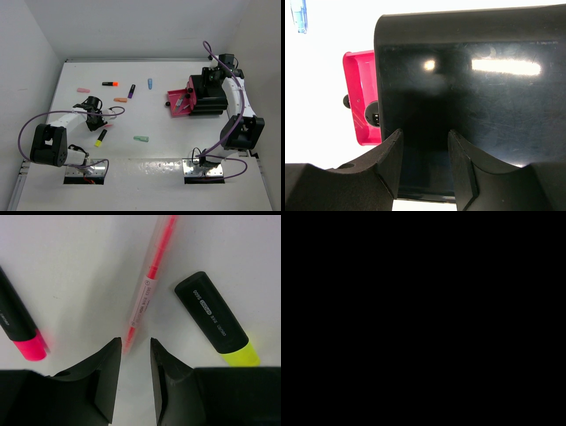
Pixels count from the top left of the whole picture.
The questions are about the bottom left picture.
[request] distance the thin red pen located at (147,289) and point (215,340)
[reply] 0.068 m.
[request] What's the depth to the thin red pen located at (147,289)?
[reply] 0.131 m.
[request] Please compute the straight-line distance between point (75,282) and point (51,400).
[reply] 0.106 m.
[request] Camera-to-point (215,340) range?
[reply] 0.138 m.
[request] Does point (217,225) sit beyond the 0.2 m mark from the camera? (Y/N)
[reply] N.
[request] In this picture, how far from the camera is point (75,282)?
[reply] 0.136 m.
